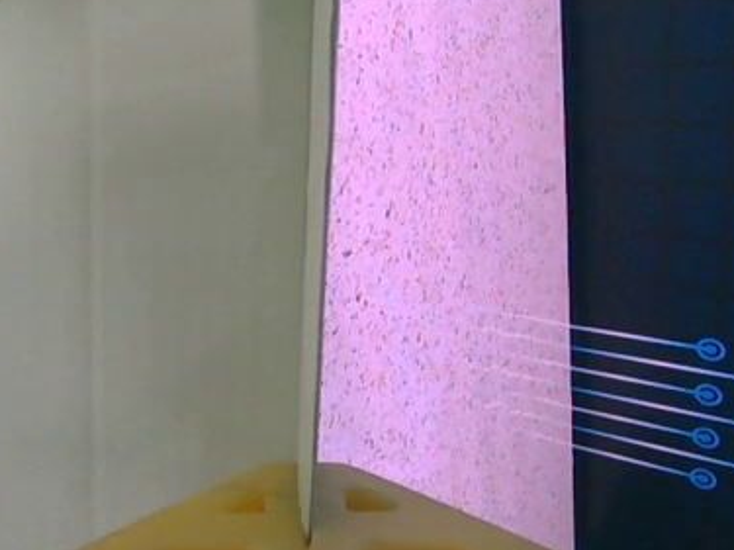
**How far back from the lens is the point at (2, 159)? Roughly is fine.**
161 mm.

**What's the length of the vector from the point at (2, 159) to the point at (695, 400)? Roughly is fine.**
516 mm.

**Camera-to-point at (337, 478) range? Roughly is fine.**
87 mm.

